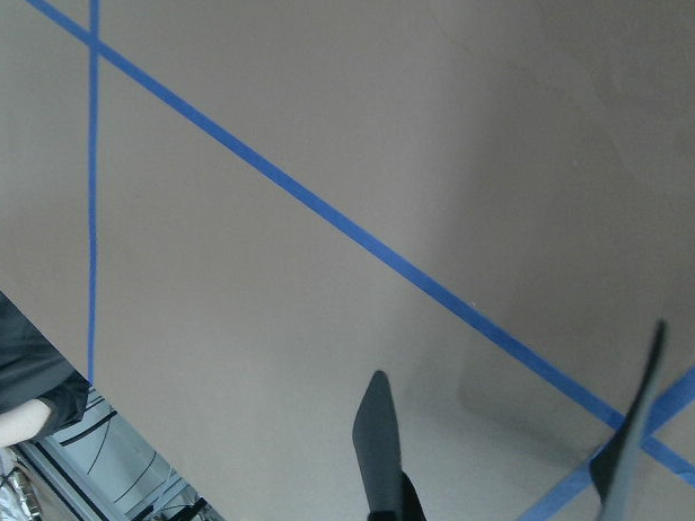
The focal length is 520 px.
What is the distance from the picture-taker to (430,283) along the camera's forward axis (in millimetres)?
292

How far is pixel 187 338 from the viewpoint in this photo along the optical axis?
455 mm

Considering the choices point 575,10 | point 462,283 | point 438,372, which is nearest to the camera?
point 575,10

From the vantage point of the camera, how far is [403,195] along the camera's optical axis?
28.1 cm

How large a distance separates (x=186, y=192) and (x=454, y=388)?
23.2 centimetres

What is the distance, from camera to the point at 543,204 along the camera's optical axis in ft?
0.788

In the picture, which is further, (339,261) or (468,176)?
(339,261)

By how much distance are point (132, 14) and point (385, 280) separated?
0.244 meters

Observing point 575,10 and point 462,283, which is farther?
point 462,283

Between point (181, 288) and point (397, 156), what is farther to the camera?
point (181, 288)

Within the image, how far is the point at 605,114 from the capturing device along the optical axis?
0.695 feet

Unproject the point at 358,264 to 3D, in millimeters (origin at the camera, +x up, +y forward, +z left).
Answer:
(-2, 317, -7)

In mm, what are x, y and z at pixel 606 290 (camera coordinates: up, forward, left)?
(-14, 238, -119)

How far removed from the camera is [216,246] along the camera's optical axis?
0.385 metres

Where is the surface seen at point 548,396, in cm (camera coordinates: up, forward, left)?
(-7.2, 27.6, -10.7)

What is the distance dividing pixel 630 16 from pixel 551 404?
188 mm

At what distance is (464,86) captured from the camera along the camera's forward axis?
0.790 feet

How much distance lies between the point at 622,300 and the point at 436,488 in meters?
0.192

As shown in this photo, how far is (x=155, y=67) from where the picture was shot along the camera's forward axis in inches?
13.87

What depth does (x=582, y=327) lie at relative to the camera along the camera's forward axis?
251 millimetres

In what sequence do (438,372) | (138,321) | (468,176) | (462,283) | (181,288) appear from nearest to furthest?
(468,176)
(462,283)
(438,372)
(181,288)
(138,321)

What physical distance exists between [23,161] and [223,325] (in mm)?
281

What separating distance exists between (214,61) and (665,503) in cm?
35.0
